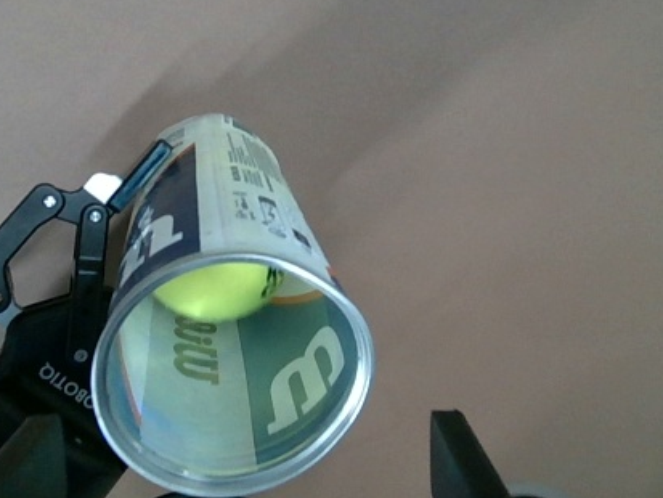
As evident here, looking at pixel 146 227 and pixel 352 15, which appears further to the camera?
pixel 352 15

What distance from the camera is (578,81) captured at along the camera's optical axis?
1.270ft

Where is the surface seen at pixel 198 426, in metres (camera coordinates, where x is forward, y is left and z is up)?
(0.207, 0.044, -0.058)

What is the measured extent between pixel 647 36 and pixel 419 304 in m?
0.221

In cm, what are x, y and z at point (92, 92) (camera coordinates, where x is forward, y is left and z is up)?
(32.1, 12.9, 8.4)

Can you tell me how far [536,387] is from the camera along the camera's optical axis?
478mm

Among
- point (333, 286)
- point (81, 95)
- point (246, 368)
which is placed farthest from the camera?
point (81, 95)

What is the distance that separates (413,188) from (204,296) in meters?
0.184

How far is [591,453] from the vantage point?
51.6cm

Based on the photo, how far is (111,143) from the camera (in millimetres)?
334

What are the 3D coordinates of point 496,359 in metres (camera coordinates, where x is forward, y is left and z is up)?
(0.459, -0.117, -0.078)

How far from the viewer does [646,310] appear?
18.66 inches

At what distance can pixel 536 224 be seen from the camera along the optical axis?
1.384 feet

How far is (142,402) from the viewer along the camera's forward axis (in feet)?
0.659

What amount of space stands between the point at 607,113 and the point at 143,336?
0.323 meters

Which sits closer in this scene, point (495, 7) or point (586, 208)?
point (495, 7)

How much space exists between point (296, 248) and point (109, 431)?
74 millimetres

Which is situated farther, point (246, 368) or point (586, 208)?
point (586, 208)

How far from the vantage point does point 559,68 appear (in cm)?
38.1

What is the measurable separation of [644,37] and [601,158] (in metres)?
0.078

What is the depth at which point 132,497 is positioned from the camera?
42.2cm

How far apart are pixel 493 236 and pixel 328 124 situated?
0.139 m

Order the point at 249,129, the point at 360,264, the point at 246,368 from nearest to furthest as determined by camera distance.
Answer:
1. the point at 246,368
2. the point at 249,129
3. the point at 360,264
